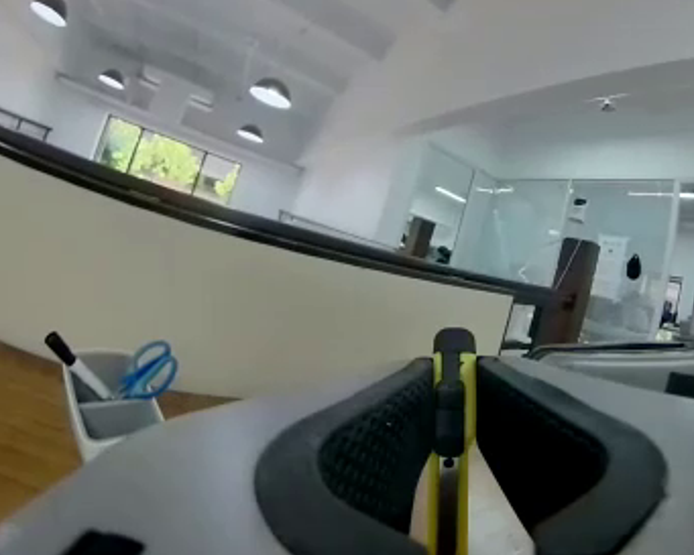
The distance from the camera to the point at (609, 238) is 8 ft.
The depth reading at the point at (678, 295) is 9 ft.
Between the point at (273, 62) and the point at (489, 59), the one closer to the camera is the point at (489, 59).
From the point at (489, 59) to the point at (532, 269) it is 8 ft.
